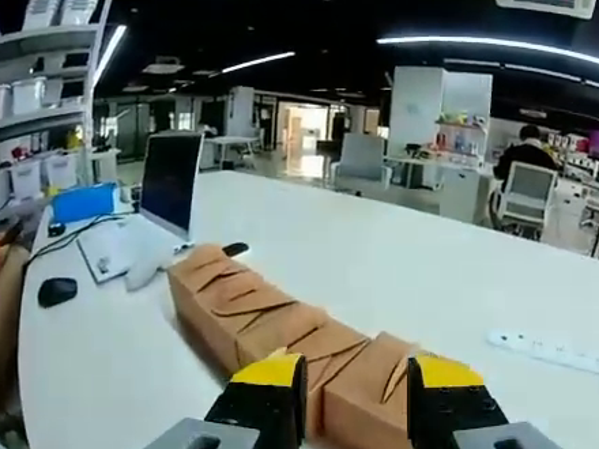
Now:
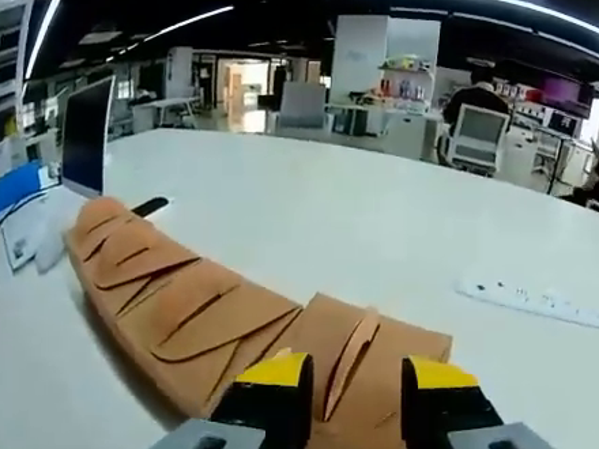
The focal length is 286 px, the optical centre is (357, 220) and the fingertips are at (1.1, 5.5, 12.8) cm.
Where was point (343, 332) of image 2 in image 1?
[395, 358]
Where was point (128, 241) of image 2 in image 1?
[240, 283]
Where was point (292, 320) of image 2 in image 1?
[362, 348]
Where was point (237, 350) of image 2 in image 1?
[326, 367]
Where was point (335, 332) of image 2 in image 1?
[391, 358]
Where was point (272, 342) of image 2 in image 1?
[347, 363]
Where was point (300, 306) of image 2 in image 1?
[369, 339]
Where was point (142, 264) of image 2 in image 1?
[253, 301]
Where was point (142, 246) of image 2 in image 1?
[250, 288]
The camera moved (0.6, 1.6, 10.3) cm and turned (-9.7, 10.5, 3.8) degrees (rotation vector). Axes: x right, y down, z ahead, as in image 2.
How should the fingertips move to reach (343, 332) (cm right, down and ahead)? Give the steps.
Match in image 1: (395, 358)
Lens distortion: too large to triangulate
Depth by eye ≈ 15.8 cm
Right of the camera ≈ -0.8 cm
Down from the camera ≈ 6.6 cm
From the fingertips = (right, down, depth) - fingertips = (-0.8, 6.6, 15.8) - (1.1, 5.5, 12.8) = (-1.9, 1.1, 3.0) cm
Between the fingers? no
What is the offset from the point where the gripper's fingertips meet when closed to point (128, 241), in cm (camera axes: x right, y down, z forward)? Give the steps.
Match in image 1: (240, 283)
Lens distortion: too large to triangulate
Depth by eye ≈ 19.7 cm
Right of the camera ≈ -20.8 cm
Down from the camera ≈ 1.9 cm
From the fingertips = (right, down, depth) - fingertips = (-20.8, 1.9, 19.7) - (1.1, 5.5, 12.8) = (-21.9, -3.6, 6.9) cm
Between the fingers? no
